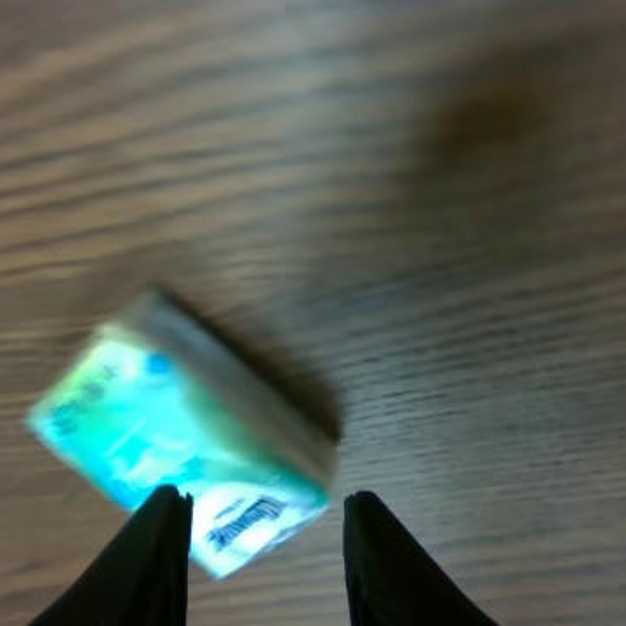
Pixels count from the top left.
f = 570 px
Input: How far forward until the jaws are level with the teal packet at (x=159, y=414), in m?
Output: 0.044 m
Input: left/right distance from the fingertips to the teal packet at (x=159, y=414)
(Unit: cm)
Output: 3.0 cm left
